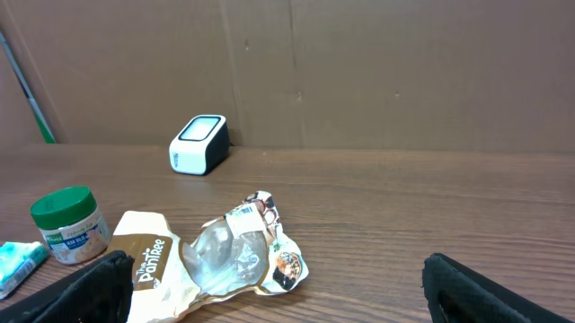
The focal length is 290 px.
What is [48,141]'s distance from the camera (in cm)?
97.0

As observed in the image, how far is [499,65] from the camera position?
19.00 inches

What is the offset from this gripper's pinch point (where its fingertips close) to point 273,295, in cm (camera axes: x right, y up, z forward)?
(-1.2, -10.8, 21.1)

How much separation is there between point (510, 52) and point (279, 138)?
0.45 meters

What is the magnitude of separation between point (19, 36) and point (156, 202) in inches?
28.43

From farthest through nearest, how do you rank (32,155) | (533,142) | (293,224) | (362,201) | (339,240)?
(32,155) → (533,142) → (362,201) → (293,224) → (339,240)

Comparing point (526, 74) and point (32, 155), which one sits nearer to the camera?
point (526, 74)

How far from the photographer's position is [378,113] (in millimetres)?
576

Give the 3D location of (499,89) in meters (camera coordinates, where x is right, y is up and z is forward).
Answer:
(0.369, 0.123, 0.497)

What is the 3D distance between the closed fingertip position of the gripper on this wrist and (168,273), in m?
0.24

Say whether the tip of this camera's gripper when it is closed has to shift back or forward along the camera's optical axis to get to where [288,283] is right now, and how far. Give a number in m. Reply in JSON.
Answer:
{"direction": "forward", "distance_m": 0.197}

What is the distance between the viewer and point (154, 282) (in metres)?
0.28

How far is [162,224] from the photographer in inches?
13.81

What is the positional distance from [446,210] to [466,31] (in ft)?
0.98

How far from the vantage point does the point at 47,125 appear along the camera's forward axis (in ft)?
3.07

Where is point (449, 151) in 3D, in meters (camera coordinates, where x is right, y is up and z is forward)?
(0.320, 0.018, 0.563)

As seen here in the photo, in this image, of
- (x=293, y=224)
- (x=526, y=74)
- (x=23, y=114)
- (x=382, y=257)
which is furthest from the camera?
(x=23, y=114)

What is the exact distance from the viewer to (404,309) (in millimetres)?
277

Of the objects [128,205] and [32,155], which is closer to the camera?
[128,205]

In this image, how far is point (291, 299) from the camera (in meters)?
0.30

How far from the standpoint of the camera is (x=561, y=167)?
0.47 m

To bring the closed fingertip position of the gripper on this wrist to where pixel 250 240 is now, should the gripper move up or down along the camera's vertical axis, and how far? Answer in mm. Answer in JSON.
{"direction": "down", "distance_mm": 53}

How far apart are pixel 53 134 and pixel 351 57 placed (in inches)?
38.40

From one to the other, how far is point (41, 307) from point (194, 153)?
1.700 feet

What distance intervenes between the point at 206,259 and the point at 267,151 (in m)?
0.35

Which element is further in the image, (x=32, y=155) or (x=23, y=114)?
(x=23, y=114)

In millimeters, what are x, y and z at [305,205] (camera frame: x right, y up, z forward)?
(31, -69, 452)
